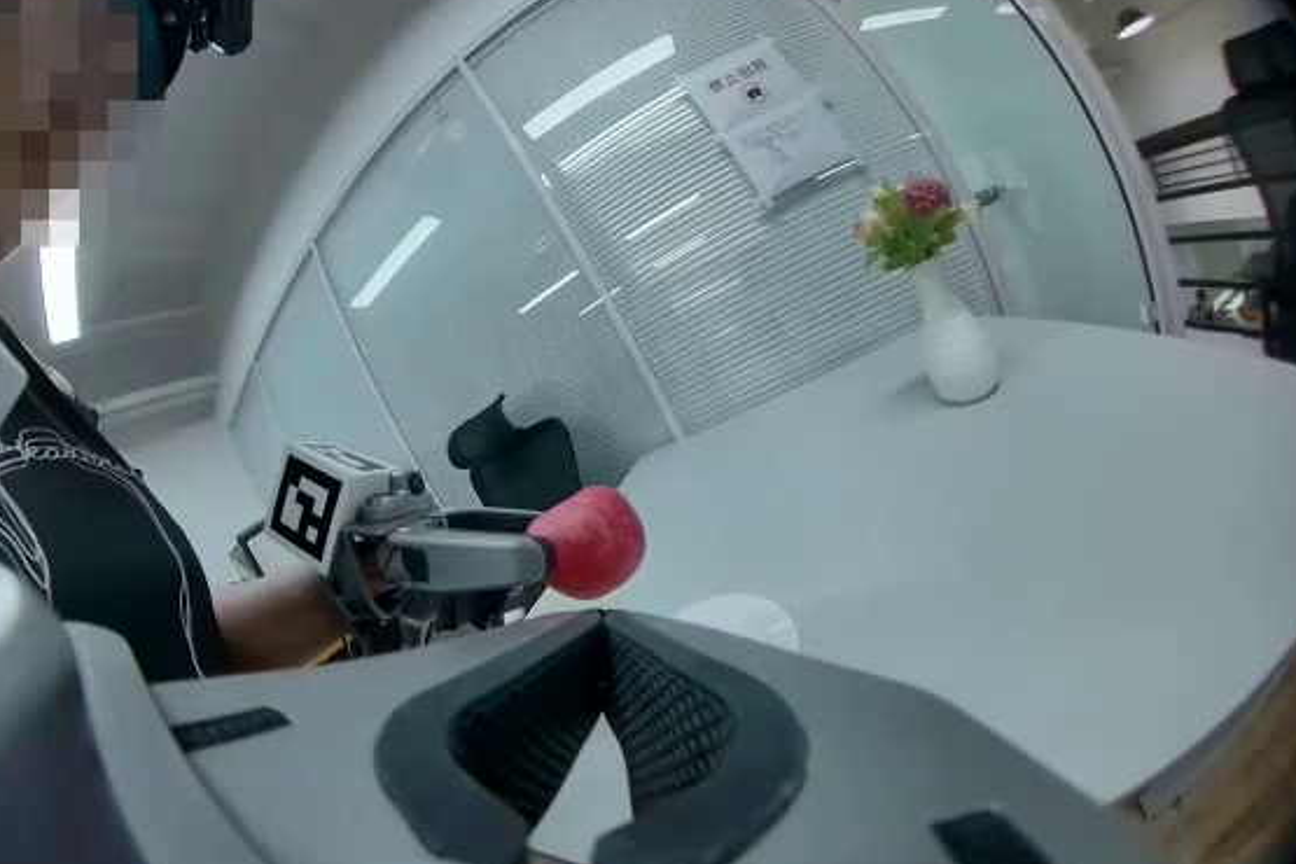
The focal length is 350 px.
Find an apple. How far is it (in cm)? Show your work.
Position in the image: (596, 542)
Edges: (563, 500), (615, 586)
Size in pixels = √((615 - 563)² + (586 - 500)²) = 100 px
Actual size ≈ 6.1 cm
Depth = focal length · actual size / size in pixels = 350 · 6.1 / 100 = 21.4 cm
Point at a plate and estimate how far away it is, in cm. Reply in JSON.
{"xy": [739, 622], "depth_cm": 30.8}
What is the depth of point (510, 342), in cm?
122.6
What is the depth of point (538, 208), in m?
1.047
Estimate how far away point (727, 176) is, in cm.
86.3
